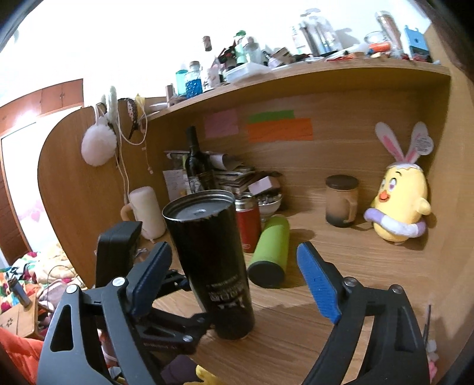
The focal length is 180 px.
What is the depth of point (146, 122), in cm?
47.2
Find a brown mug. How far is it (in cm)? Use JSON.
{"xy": [341, 187], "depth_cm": 37.7}
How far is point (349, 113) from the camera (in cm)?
36.7
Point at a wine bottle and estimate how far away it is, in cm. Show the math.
Pixel: (200, 174)
Edges: (185, 161), (209, 156)
Apparent span = √((209 − 185)² + (161 − 156)²) = 25 px
Actual span ≈ 6.9 cm
Distance from the camera = focal length × actual span ÷ apparent span = 180 × 6.9 ÷ 25 = 49.7 cm
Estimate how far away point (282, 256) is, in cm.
29.8
